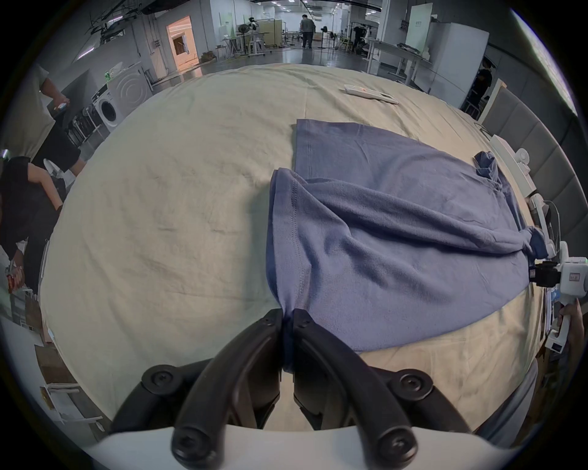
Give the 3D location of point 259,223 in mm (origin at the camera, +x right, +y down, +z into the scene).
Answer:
(-33, -12, 167)

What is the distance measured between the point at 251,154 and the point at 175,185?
0.113 meters

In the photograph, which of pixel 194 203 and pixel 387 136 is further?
pixel 387 136

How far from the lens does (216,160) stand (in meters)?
0.210

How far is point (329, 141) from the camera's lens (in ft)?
0.732

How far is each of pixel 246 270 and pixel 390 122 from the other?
375 mm

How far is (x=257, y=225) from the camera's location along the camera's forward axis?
0.166 m

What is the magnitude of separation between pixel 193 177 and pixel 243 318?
7.29 inches

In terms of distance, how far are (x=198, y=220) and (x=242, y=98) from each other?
0.341 metres

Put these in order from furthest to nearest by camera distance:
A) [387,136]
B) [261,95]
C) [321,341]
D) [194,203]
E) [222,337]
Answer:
1. [261,95]
2. [387,136]
3. [194,203]
4. [222,337]
5. [321,341]

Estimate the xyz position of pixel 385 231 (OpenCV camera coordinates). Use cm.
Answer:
(9.0, -0.5, 15.7)

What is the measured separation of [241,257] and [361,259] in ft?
0.350

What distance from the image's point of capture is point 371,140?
0.227 metres

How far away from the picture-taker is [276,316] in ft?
0.312

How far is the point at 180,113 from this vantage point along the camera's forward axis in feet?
1.027

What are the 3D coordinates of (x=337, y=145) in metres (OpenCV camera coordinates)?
(0.061, -0.126, 0.218)

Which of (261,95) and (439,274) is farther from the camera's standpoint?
(261,95)

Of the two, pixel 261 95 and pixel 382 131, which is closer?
pixel 382 131

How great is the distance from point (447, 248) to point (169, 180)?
0.374 metres

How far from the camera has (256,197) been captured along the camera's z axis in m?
0.180

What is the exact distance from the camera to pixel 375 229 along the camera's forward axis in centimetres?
15.7

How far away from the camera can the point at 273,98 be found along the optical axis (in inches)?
11.84

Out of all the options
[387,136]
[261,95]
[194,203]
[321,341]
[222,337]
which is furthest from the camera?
[261,95]
